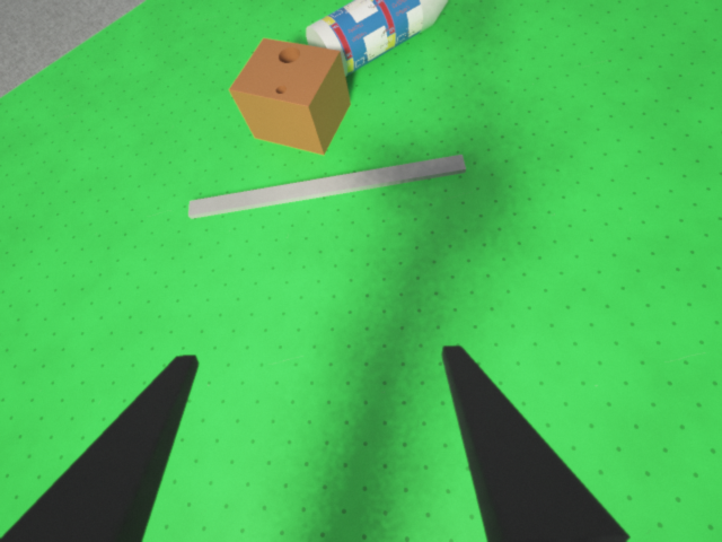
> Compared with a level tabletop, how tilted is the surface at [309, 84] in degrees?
0
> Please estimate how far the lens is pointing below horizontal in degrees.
65
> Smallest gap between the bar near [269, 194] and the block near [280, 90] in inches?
1.4
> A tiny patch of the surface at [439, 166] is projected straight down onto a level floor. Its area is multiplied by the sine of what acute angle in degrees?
89
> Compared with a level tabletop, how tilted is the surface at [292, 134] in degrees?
90
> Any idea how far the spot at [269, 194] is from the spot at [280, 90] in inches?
4.0
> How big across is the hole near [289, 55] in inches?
0.9
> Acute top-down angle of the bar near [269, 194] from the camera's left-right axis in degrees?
6
